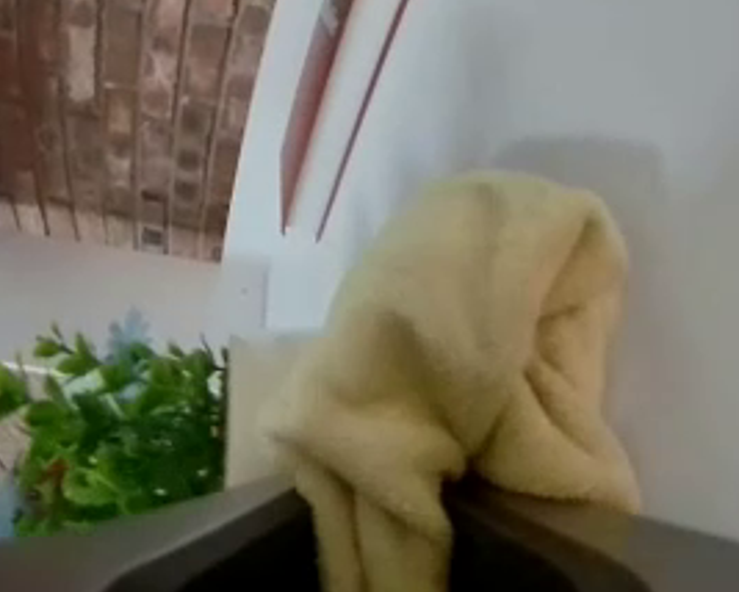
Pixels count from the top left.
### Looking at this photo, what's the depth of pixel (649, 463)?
0.079 m

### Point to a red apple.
No red apple in view

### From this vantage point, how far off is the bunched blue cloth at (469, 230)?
No bunched blue cloth visible

